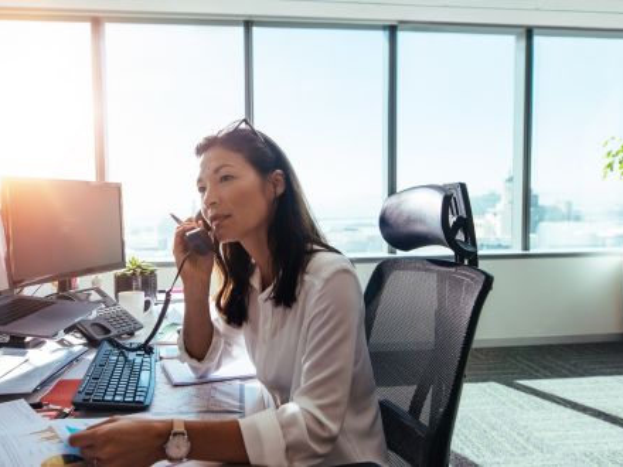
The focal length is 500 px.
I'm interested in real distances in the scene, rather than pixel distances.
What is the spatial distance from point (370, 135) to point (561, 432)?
7.40ft

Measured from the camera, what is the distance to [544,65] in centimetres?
395

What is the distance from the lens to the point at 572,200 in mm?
4070

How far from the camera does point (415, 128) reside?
12.5ft

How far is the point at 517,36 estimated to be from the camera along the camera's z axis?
3924 millimetres

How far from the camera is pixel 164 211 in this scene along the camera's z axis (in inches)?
138

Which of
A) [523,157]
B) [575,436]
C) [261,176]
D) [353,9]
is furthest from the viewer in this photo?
[523,157]

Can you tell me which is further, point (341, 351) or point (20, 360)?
point (20, 360)

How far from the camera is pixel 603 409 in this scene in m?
2.67

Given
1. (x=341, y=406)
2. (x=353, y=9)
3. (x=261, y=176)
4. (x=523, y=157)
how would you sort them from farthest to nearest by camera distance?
(x=523, y=157) > (x=353, y=9) > (x=261, y=176) > (x=341, y=406)

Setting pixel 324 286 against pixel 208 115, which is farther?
pixel 208 115

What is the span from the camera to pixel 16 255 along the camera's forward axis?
4.54 ft

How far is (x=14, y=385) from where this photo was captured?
101cm

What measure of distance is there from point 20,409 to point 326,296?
59cm

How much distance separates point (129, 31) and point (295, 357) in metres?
3.22

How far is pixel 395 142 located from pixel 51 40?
2.56m

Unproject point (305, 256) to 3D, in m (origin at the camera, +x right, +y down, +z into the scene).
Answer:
(-0.01, 0.05, 1.04)

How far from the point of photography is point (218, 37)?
3.54m

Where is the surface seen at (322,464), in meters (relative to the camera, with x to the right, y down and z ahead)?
(0.02, 0.42, 0.92)

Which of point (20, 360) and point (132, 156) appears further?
point (132, 156)

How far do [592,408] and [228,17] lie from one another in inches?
127

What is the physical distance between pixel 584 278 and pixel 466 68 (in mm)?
1801

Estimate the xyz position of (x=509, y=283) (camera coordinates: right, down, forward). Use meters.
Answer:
(1.45, 0.37, 3.81)
